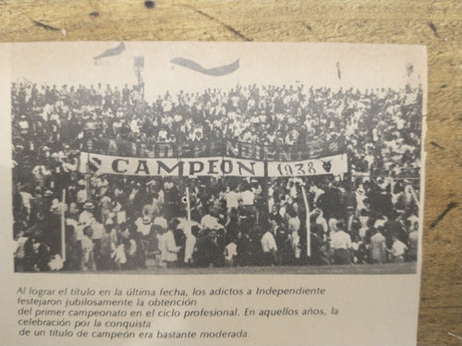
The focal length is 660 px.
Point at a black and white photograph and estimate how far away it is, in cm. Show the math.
Location: (216, 156)
Endpoints: (13, 156), (423, 156)
Size in pixels = 423 - 13 = 410 px
Physical size ~ 12.5 cm
Depth = focal length * physical size / size in pixels = 660 * 12.5 / 410 = 20.1 cm
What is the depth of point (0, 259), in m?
0.199
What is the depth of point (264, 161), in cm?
20.0
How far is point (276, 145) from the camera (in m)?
0.200
